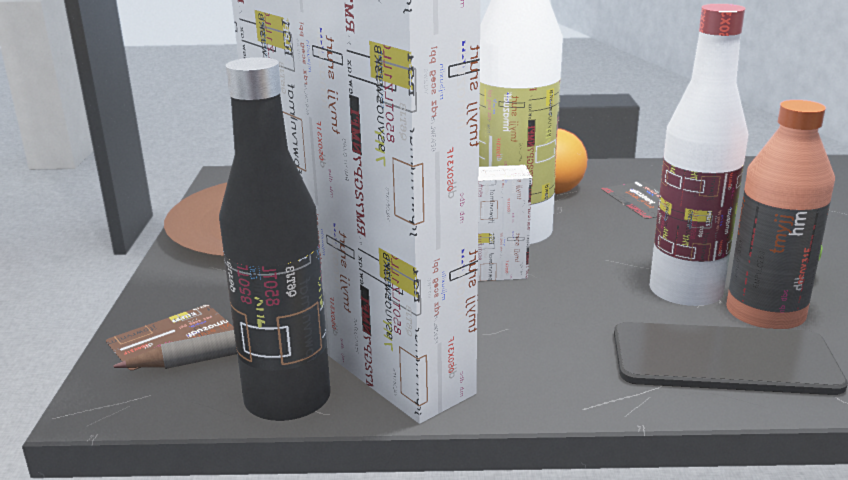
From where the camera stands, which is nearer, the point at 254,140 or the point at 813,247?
the point at 254,140

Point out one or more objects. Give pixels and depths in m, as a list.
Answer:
- marker (185,352): 0.615 m

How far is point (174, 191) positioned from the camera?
3034 millimetres

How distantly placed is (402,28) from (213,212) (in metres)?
0.464

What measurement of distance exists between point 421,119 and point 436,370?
170mm

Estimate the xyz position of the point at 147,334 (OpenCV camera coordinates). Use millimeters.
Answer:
(-215, 73, 662)

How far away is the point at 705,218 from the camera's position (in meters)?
0.655

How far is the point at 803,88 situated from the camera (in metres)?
3.525

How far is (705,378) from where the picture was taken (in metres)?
0.584

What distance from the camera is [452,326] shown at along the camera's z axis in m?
0.546

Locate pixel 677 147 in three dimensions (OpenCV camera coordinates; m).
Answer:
(0.192, -0.070, 0.646)

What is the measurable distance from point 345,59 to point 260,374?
0.681ft

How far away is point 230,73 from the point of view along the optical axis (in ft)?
1.580

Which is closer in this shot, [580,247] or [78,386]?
[78,386]

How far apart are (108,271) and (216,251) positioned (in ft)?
6.152

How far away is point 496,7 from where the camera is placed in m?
0.723

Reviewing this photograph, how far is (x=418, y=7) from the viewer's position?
444 mm

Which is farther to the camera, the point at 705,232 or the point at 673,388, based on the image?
the point at 705,232
